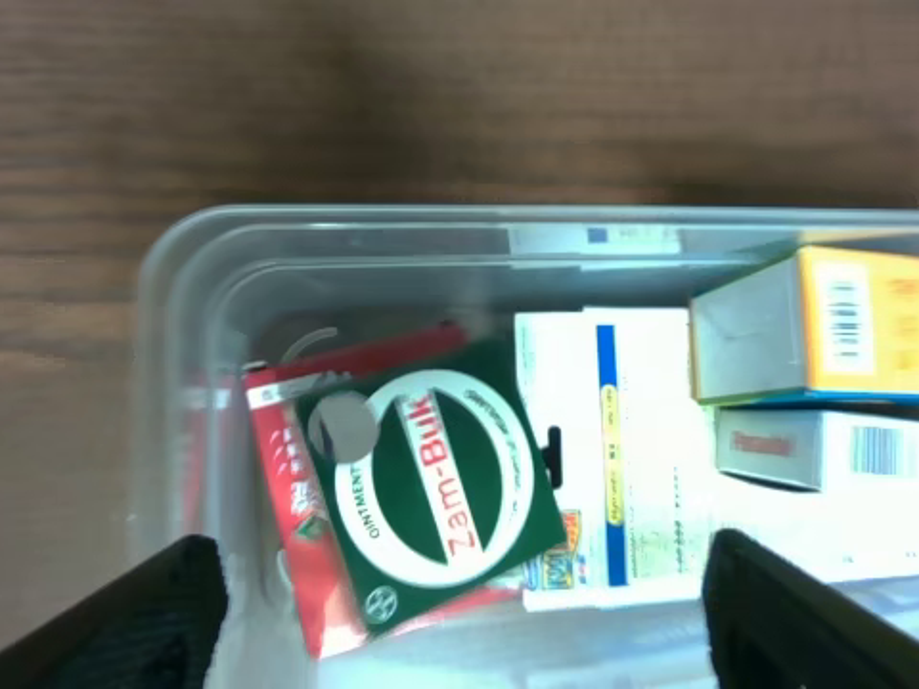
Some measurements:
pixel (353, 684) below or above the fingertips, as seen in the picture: below
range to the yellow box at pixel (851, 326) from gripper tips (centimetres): 14
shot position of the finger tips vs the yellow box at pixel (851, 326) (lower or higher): lower
